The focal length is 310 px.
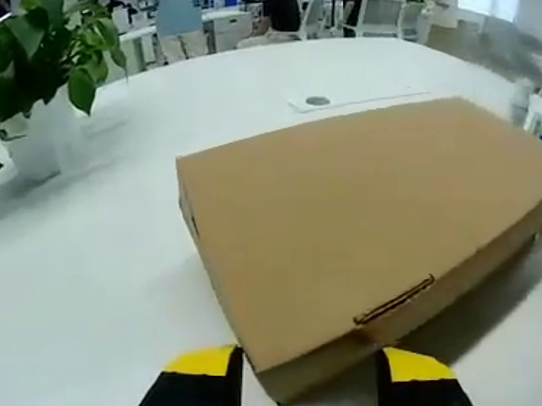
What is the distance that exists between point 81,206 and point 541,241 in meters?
0.53

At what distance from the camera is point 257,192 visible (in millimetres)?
158

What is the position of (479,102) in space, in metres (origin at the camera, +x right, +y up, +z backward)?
(0.419, 0.212, -0.491)

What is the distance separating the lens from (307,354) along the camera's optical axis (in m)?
0.10

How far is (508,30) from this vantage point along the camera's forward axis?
2.76 meters

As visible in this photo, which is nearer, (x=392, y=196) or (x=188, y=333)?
(x=392, y=196)

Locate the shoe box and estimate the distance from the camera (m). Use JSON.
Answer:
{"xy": [372, 216], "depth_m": 0.137}

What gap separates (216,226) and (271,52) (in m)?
0.84

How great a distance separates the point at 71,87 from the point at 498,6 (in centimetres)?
502.5

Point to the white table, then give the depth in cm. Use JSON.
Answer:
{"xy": [52, 265], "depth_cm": 26.0}

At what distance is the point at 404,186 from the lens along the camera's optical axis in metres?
0.15

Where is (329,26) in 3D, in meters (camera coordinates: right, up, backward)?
(0.600, 2.009, -2.983)

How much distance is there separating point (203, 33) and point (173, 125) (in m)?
2.44

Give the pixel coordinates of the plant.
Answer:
(30, 72)

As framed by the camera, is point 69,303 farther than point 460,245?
Yes

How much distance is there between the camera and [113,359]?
183 mm

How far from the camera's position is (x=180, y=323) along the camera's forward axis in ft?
0.68

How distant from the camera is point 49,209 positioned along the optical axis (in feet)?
1.11

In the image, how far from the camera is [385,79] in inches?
23.00

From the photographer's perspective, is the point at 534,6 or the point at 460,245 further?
the point at 534,6
